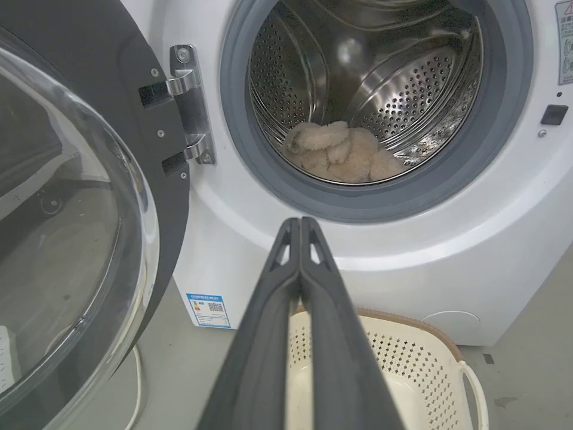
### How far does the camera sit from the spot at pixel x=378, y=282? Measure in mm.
463 mm

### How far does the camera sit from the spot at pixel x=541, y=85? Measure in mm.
279 mm

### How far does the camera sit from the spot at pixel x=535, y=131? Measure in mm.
307 mm

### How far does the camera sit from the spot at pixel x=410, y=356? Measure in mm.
497 mm

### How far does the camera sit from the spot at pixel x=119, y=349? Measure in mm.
233 mm

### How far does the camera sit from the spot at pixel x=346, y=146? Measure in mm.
532 mm

